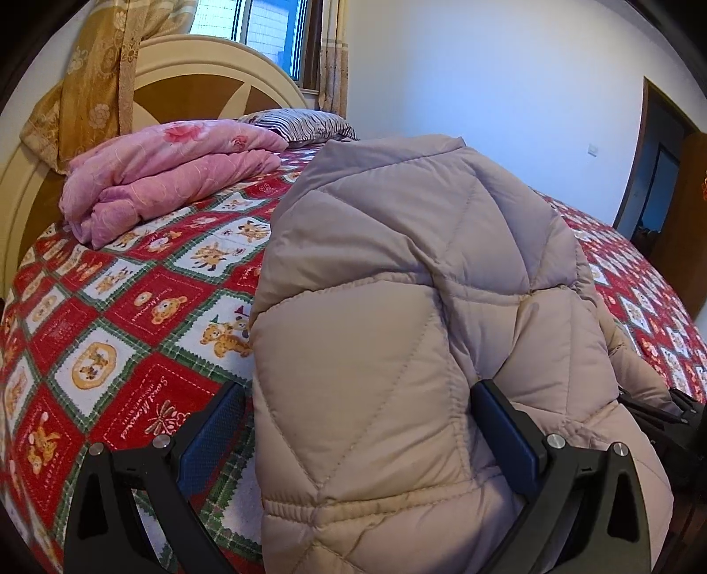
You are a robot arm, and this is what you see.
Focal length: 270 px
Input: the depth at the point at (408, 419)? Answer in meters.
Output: I'd say 0.090 m.
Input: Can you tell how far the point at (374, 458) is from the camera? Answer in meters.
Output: Approximately 0.082 m.
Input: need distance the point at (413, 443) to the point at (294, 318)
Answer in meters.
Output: I'd say 0.067 m.
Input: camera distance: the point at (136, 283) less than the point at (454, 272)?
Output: no
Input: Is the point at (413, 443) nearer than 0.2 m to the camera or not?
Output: yes
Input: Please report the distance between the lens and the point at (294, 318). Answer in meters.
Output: About 0.109 m from the camera.
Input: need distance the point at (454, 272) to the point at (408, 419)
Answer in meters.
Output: About 0.064 m.
